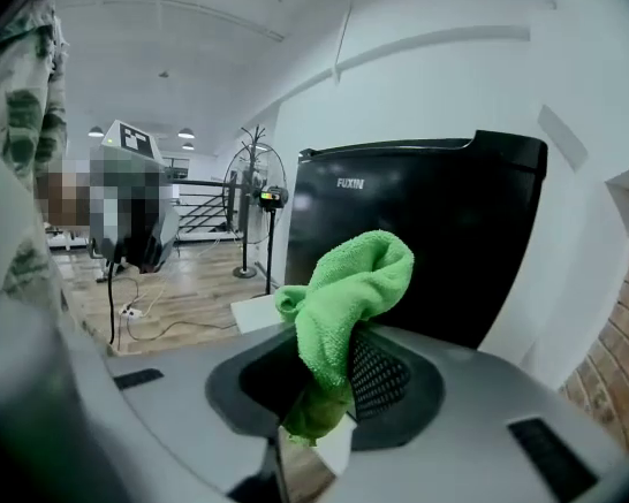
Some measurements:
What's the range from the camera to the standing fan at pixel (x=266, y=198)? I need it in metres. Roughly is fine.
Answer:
1.24 metres
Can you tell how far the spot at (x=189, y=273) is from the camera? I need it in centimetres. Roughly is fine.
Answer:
190 centimetres
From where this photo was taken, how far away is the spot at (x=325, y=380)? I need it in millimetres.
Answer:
94 millimetres
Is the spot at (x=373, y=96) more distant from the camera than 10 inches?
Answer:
Yes
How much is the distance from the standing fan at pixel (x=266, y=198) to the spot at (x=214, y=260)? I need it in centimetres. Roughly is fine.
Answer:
162 centimetres
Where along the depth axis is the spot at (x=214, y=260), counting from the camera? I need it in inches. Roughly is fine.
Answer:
92 inches
